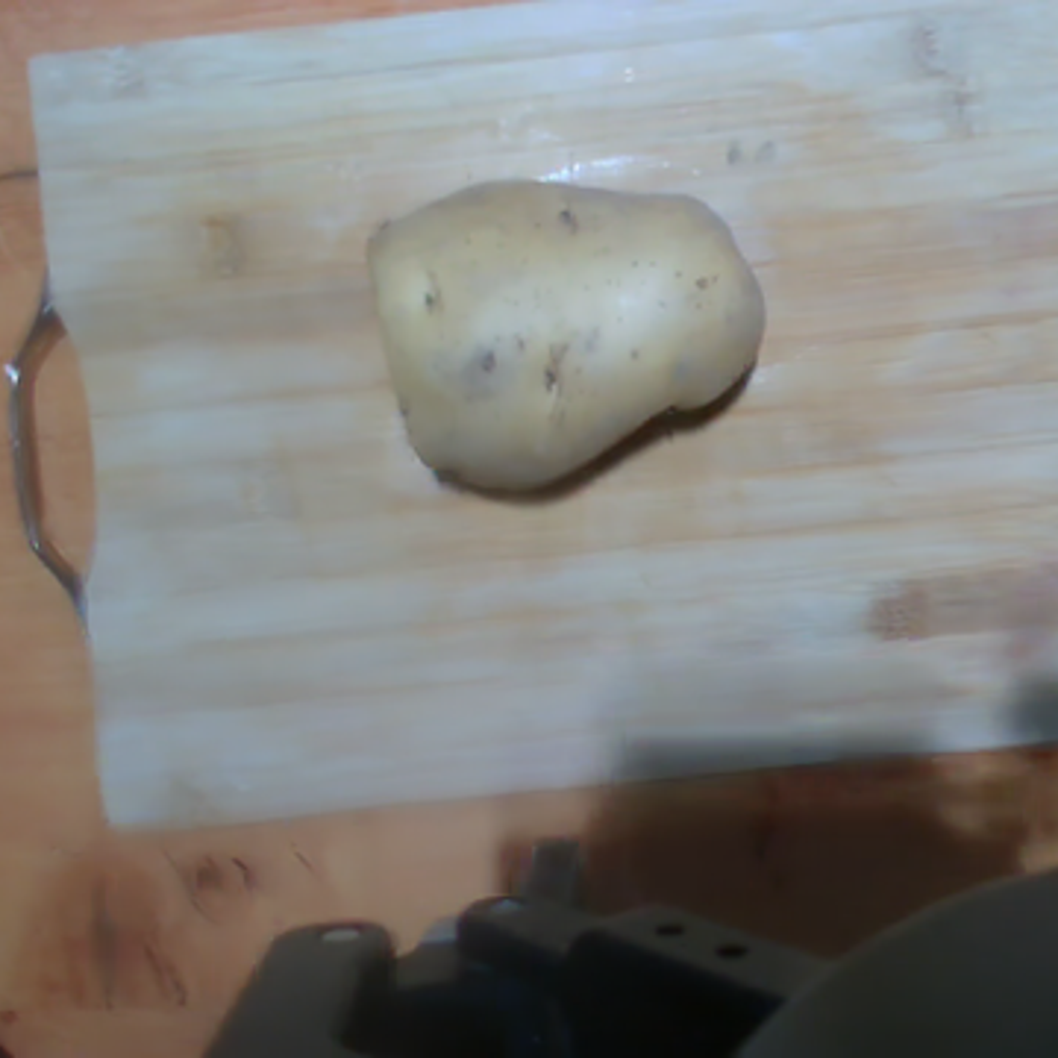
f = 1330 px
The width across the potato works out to 9.9 centimeters.
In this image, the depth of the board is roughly 41.2 centimeters.
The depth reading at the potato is 34.8 centimeters.
